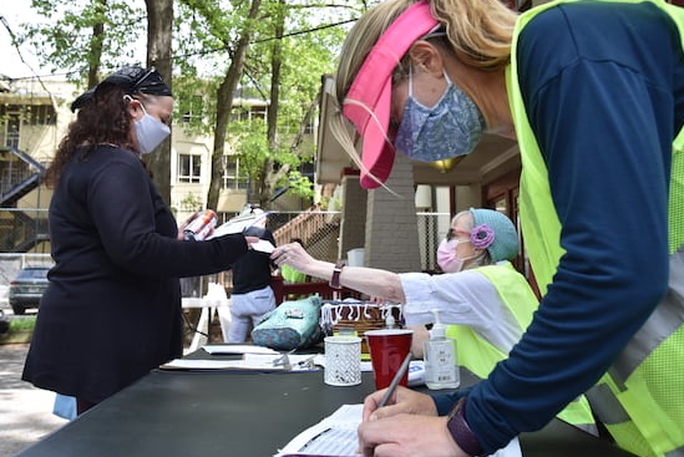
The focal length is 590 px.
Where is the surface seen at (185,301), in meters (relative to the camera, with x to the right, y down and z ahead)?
(-2.51, 1.17, 9.35)

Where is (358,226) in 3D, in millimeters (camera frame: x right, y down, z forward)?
(359, -56, 13037)

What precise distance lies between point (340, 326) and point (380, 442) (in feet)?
5.32

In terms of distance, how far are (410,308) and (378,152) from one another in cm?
117

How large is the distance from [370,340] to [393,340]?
7 cm

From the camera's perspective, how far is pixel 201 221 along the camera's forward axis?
8.97 ft

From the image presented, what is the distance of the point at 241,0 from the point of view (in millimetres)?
16828

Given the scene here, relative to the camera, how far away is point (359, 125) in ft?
4.69

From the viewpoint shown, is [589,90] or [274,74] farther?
[274,74]

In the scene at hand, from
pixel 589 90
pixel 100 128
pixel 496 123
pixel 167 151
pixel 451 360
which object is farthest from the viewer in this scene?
pixel 167 151

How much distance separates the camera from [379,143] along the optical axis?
4.57ft

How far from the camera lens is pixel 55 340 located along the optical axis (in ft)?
6.77

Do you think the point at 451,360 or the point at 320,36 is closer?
the point at 451,360

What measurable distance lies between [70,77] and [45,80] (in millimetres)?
17536

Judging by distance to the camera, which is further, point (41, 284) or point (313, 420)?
point (41, 284)

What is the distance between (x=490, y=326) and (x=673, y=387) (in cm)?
163

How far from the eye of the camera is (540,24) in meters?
0.94

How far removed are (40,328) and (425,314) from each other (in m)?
1.48

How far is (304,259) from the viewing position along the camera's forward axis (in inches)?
110

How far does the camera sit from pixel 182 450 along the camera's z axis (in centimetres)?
121

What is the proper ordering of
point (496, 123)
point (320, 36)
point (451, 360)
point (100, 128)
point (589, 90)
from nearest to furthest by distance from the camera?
1. point (589, 90)
2. point (496, 123)
3. point (451, 360)
4. point (100, 128)
5. point (320, 36)

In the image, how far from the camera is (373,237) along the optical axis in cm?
945

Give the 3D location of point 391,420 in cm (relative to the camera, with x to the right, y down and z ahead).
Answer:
(9, 34, 106)
